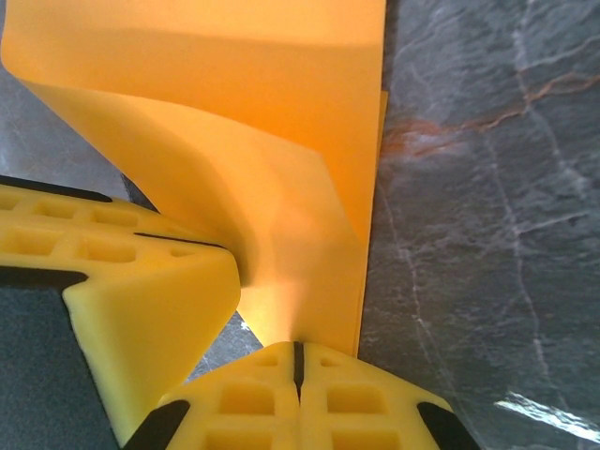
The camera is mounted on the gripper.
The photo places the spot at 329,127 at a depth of 0.066 m.
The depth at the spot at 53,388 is 0.058 m.
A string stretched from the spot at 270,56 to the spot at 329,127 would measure 0.017 m.
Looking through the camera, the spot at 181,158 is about 0.086 m away.
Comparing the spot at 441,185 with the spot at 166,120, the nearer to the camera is the spot at 441,185.
